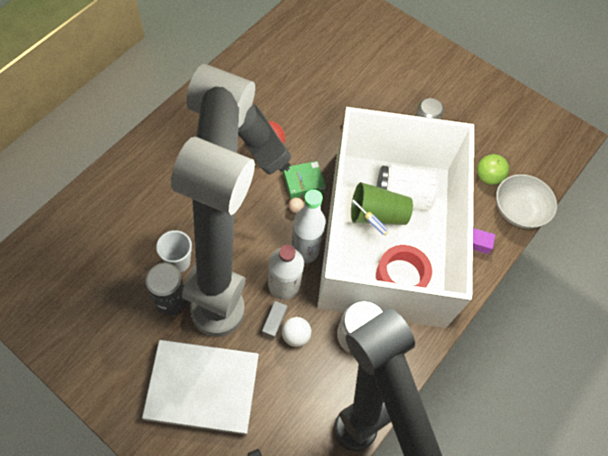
Prompt: The bottle at (285,272) — depth?
[A] 0.7 m
[B] 1.2 m
Response: B

Prompt: camera to the block at (274,320) distance pls
[A] 0.4 m
[B] 0.8 m
[C] 0.6 m
[D] 1.2 m
Response: D

Prompt: which of the screwdriver at (375,222) and the point at (369,87) does the camera see from farther away
[A] the screwdriver at (375,222)
[B] the point at (369,87)
Response: B

Prompt: Is it the point at (422,150) or the point at (158,345) that's farther from the camera?
[A] the point at (158,345)
[B] the point at (422,150)
Response: B

Prompt: depth check: the point at (450,127) beyond the point at (110,104)?
[A] Yes
[B] No
Response: B

Prompt: If I'm looking through this camera, how far away is the point at (365,263)?
[A] 0.5 m
[B] 0.8 m
[C] 0.3 m
[D] 1.3 m
Response: D

Prompt: Is the point at (509,213) out past 1 m from the camera?
[A] Yes
[B] No
Response: A

Prompt: I'm wondering how far the screwdriver at (375,222) is from the point at (110,104).
[A] 1.6 m
[B] 1.1 m
[C] 0.8 m
[D] 2.2 m
Response: A

